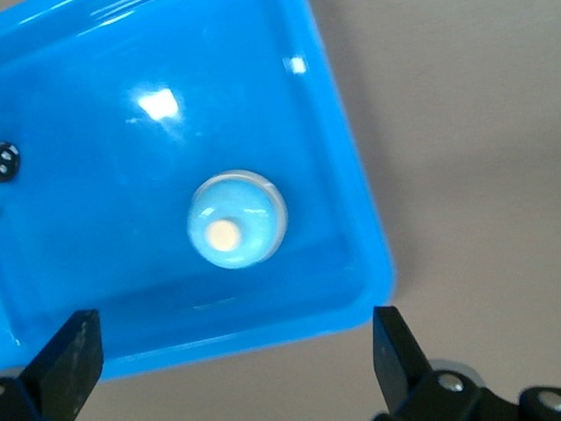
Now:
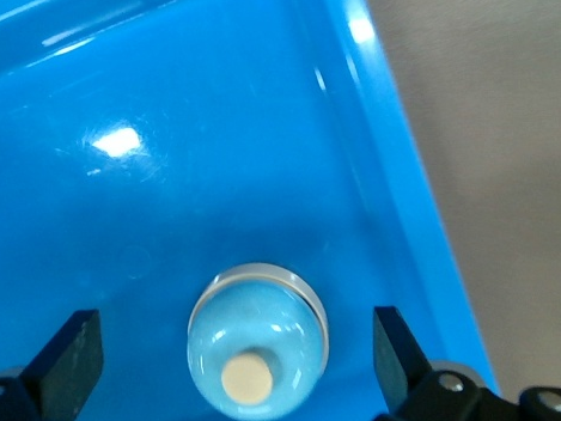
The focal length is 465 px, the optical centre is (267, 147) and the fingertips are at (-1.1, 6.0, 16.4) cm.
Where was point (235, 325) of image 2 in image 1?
[217, 204]
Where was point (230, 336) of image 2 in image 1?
[213, 210]
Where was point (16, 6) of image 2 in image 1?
out of view
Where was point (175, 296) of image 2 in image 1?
[184, 190]
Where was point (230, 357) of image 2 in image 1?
[211, 222]
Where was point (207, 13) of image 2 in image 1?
out of view
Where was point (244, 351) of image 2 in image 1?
[221, 219]
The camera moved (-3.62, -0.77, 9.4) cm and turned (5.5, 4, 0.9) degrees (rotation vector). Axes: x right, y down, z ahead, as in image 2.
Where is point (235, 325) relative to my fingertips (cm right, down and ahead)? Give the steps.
In image 1: (217, 204)
Lens distortion: small
With the camera's turn undone = (217, 204) rotated by (-5.5, -4, -0.9) degrees = (184, 252)
Parallax in y = 252 − 325 = -73 px
Pixels from centre = 252 − 147 = 105 px
Depth = (focal length × move down − pixels from centre × move ahead) / parallax = (465 × (-0.77) − 105 × 9.4) / (-73) = (-358.05 − 987) / (-73) = -1345.05 / (-73) = 18.4 cm
Right of the camera = (x − centre x) × depth / focal length = (235 − 267) × 18.4 / 465 = -1.3 cm
Down from the camera = (y − centre y) × depth / focal length = (325 − 147) × 18.4 / 465 = 7.0 cm
From the fingertips = (right, down, depth) − fingertips = (-1.3, 7.0, 18.4) − (-1.1, 6.0, 16.4) = (-0.2, 1.0, 2.0) cm
Between the fingers? no
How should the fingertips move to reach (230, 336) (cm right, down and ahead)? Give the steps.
In image 1: (213, 210)
Lens distortion: small
With the camera's turn undone = (213, 210) rotated by (-5.5, -4, -0.9) degrees = (180, 258)
Parallax in y = 258 − 336 = -78 px
Pixels from centre = 258 − 147 = 111 px
Depth = (focal length × move down − pixels from centre × move ahead) / parallax = (465 × (-0.77) − 111 × 9.4) / (-78) = (-358.05 − 1043.4) / (-78) = -1401.45 / (-78) = 18.0 cm
Right of the camera = (x − centre x) × depth / focal length = (230 − 267) × 18.0 / 465 = -1.4 cm
Down from the camera = (y − centre y) × depth / focal length = (336 − 147) × 18.0 / 465 = 7.3 cm
From the fingertips = (right, down, depth) − fingertips = (-1.4, 7.3, 18.0) − (-1.1, 6.0, 16.4) = (-0.3, 1.3, 1.6) cm
Between the fingers? maybe
